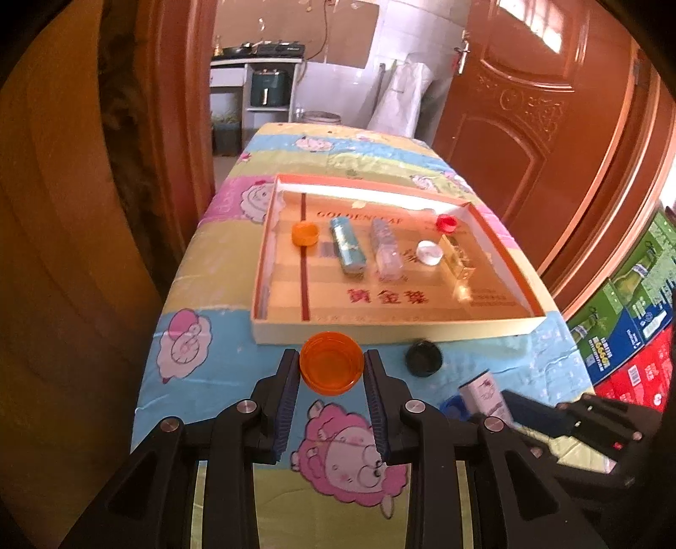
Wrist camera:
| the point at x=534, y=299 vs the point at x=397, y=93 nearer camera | the point at x=534, y=299 |
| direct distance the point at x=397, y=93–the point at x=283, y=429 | 175.2cm |
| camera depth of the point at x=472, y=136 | 79.1cm |
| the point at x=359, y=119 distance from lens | 183.8cm |
